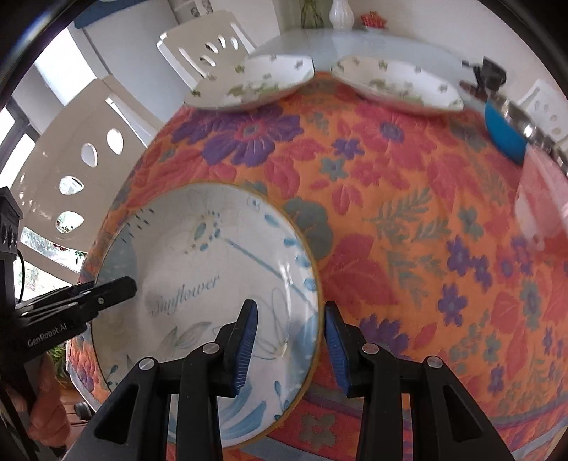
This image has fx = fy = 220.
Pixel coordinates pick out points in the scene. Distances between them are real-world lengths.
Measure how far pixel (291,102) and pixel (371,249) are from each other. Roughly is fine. They're about 218 millimeters apart.
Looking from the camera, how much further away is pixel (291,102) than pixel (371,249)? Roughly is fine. Pixel (291,102) is farther by 89 millimeters.
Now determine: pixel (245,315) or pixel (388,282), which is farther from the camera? That would be pixel (388,282).
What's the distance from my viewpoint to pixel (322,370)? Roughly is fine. 123 millimeters or so.
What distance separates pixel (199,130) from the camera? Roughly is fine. 252 millimeters from the camera.
